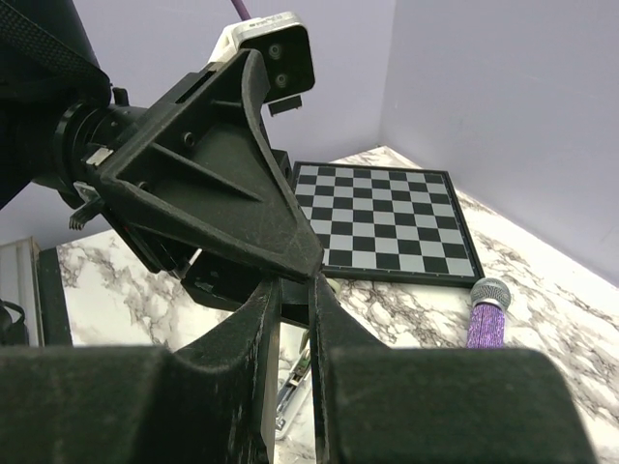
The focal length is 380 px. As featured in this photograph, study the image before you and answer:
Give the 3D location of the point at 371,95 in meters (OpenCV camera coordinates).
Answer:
(0.135, -0.313, 0.854)

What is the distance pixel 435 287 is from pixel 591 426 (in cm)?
23.4

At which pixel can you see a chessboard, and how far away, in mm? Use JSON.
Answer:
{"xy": [397, 217], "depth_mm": 656}

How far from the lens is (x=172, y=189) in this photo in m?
0.149

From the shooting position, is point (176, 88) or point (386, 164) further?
point (386, 164)

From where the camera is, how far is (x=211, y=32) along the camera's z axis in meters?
0.600

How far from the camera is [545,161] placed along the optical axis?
0.610 meters

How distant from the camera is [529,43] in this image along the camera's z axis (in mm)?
576

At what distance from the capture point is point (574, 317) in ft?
1.717

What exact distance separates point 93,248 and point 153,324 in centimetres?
20.6

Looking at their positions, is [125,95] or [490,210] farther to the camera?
[490,210]

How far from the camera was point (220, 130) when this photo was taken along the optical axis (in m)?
0.168

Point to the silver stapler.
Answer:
(308,379)

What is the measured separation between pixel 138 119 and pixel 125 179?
4.7 cm

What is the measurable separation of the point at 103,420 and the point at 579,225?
2.349 feet

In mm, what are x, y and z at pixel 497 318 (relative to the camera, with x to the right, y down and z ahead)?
(229, 105, 467)

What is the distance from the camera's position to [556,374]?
33 mm

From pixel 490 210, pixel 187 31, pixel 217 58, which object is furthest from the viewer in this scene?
pixel 490 210

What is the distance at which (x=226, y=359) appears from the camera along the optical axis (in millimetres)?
73
